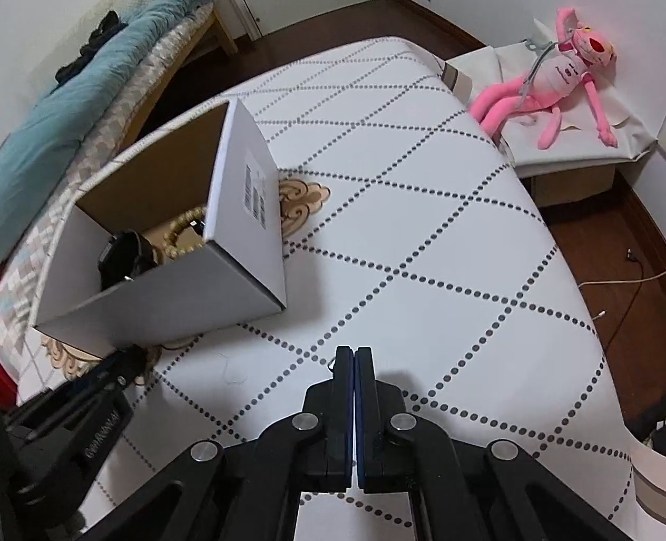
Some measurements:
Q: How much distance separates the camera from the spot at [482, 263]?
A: The camera is 15.3 centimeters from the spot at [482, 263].
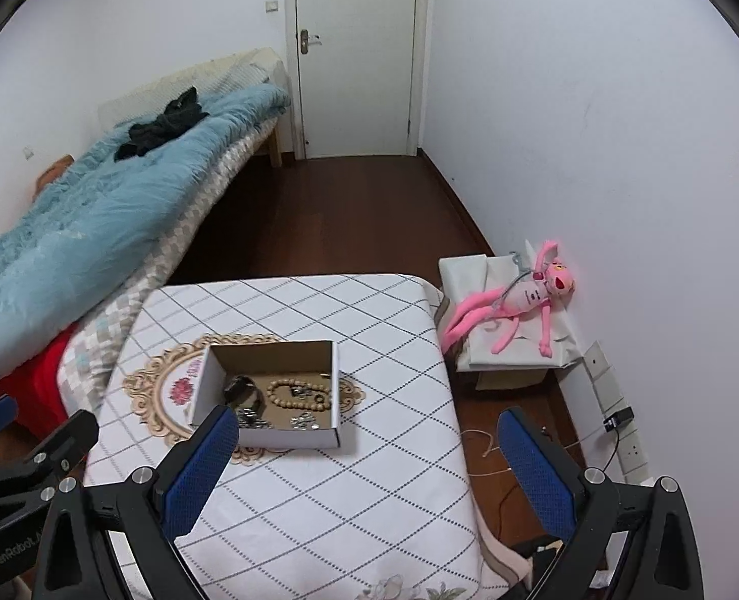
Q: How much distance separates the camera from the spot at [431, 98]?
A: The camera is 174.3 centimeters from the spot at [431, 98].
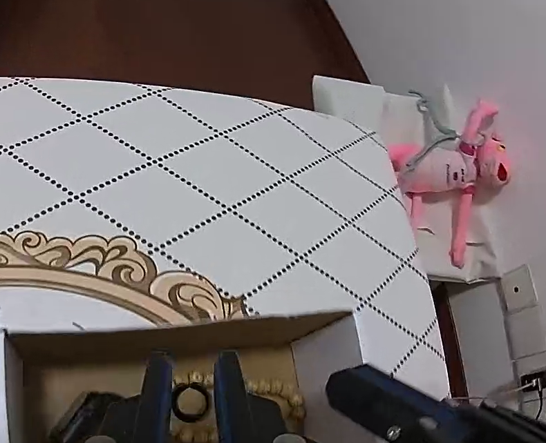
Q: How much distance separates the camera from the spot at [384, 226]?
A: The camera is 36.2 centimeters from the spot at [384, 226].
